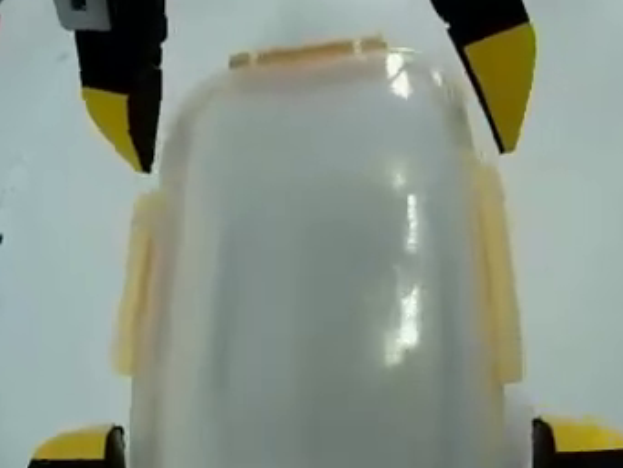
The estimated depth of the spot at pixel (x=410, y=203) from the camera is 6.9in.
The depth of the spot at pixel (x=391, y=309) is 6.2in.
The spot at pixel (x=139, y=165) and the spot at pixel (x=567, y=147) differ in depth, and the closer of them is the spot at pixel (x=139, y=165).
